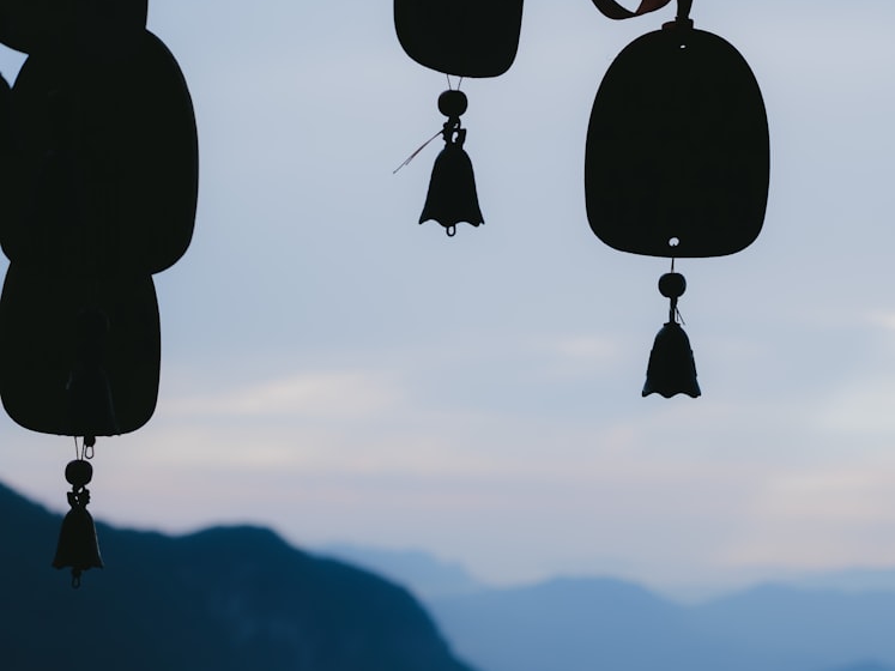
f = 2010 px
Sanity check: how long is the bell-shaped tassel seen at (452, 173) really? ~5 centimeters
